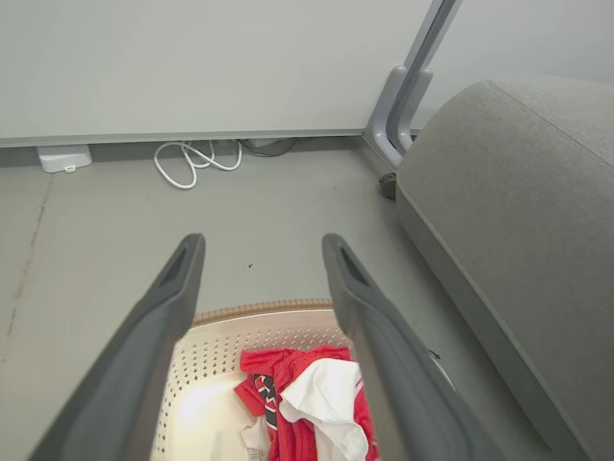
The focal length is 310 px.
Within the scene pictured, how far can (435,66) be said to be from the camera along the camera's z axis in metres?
0.742

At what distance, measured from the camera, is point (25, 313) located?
397 millimetres

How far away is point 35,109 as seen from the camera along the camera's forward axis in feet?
1.566

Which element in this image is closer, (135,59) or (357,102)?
(135,59)

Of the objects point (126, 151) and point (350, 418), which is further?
point (126, 151)

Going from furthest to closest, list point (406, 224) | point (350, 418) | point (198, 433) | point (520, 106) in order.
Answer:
point (406, 224) > point (520, 106) > point (198, 433) > point (350, 418)

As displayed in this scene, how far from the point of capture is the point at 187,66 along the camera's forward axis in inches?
20.76

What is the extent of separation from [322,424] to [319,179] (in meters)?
0.549

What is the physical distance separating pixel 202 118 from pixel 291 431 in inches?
22.10

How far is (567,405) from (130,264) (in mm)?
615

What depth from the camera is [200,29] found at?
0.490 meters

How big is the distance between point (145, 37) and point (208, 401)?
1.823 ft

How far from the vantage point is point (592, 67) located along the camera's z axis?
0.924 meters

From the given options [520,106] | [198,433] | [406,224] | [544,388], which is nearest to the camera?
[198,433]

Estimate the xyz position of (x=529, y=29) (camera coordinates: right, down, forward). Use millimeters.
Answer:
(522, -473, 743)

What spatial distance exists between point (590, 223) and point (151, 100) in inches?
26.26

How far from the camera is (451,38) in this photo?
0.694 metres

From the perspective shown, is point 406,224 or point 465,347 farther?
point 406,224

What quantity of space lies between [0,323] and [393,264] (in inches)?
25.51

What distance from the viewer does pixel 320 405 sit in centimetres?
30.7

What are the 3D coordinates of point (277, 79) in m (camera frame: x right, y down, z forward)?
(-0.059, -0.305, 0.613)

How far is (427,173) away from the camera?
543mm

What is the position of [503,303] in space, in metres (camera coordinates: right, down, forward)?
(0.261, 0.097, 0.440)
